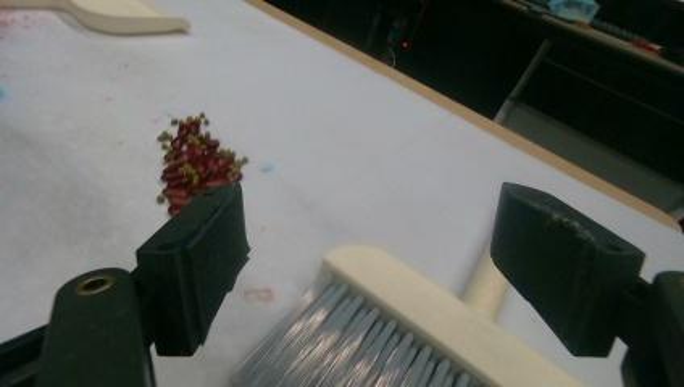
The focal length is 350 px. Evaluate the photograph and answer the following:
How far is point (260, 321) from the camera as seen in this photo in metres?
0.17

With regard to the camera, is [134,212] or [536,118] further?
[536,118]

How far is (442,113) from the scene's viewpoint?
0.42 meters

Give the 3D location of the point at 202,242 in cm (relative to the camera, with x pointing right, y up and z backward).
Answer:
(-2.8, -1.0, -7.1)

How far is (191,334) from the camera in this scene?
6.7 centimetres

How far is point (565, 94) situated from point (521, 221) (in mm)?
1644

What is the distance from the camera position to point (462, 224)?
0.883 ft

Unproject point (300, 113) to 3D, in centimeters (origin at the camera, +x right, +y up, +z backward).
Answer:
(-3.8, 7.5, -33.2)

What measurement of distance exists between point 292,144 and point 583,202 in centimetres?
29.1

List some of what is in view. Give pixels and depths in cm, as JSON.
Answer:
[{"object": "cream plastic hand brush", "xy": [363, 339], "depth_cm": 17.0}]

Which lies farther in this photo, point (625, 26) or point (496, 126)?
point (625, 26)

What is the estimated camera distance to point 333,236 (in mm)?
225

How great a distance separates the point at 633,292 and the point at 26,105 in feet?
1.09

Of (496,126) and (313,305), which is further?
(496,126)

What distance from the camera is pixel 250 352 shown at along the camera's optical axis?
15.7 centimetres

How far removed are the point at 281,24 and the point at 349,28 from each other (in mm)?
1205

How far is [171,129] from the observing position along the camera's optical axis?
0.26 meters

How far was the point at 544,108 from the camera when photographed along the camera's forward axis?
58.45 inches
